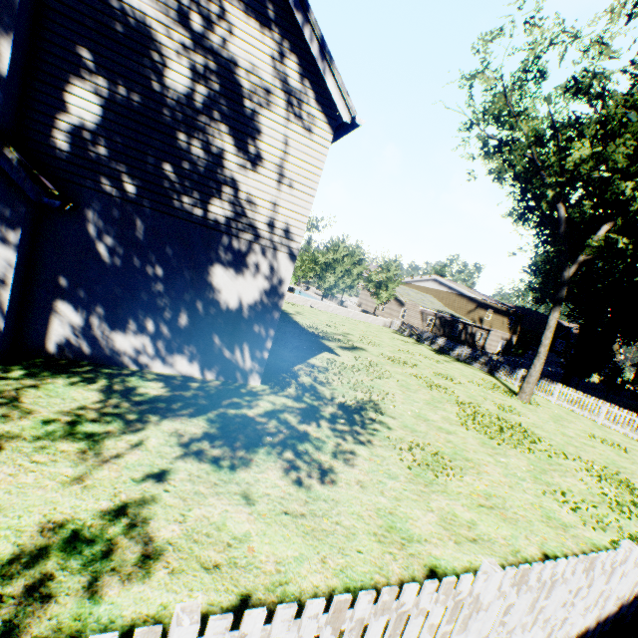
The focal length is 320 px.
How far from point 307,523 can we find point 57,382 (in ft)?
16.7

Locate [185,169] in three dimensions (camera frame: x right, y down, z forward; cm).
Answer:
(-281, -314, 673)

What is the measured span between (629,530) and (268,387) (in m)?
8.65

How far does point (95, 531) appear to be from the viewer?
3.33 m

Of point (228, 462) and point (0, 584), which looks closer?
point (0, 584)

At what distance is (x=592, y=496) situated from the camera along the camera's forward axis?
800 cm

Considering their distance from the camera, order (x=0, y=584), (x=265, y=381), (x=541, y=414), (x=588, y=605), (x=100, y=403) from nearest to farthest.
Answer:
(x=0, y=584)
(x=588, y=605)
(x=100, y=403)
(x=265, y=381)
(x=541, y=414)

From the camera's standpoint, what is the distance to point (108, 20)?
18.8 feet

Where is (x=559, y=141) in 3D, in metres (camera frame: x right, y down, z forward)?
(12.39, -9.16, 16.42)

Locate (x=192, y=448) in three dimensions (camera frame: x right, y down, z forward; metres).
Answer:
(-2.03, 2.08, 5.14)

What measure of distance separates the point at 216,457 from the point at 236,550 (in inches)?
66.8

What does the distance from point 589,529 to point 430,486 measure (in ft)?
11.3

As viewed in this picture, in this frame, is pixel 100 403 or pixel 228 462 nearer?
pixel 228 462

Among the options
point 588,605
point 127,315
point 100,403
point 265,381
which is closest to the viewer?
point 588,605

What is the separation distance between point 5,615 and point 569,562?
4.97 m

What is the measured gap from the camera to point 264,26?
6.64m

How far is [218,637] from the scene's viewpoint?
175cm

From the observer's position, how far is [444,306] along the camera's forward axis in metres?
50.3

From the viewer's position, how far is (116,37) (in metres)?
5.83

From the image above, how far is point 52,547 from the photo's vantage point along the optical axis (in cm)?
306

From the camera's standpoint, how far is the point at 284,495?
185 inches

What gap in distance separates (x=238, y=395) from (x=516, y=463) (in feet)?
25.1
